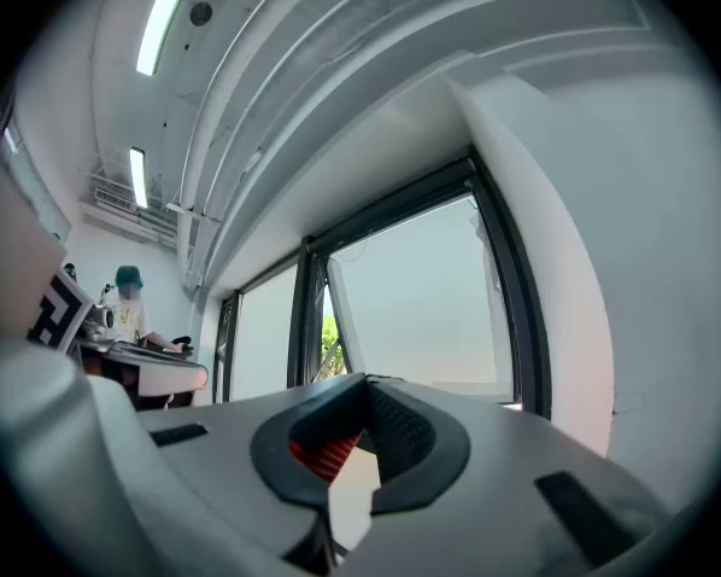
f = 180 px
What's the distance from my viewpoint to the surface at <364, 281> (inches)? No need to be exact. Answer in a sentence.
In camera coordinates, the surface at <364, 281> has a depth of 35 inches.

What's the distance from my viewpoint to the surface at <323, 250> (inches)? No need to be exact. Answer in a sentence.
In camera coordinates, the surface at <323, 250> has a depth of 35 inches.

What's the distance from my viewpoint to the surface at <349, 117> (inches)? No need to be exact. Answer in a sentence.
In camera coordinates, the surface at <349, 117> has a depth of 18 inches.

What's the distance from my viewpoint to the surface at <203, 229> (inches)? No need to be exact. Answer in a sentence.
In camera coordinates, the surface at <203, 229> has a depth of 47 inches.

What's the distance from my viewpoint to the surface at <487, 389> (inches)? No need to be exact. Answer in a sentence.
In camera coordinates, the surface at <487, 389> has a depth of 22 inches.

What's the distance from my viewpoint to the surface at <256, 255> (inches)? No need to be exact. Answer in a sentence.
In camera coordinates, the surface at <256, 255> has a depth of 48 inches.

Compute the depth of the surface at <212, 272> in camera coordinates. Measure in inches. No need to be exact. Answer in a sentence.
The depth of the surface at <212, 272> is 75 inches.

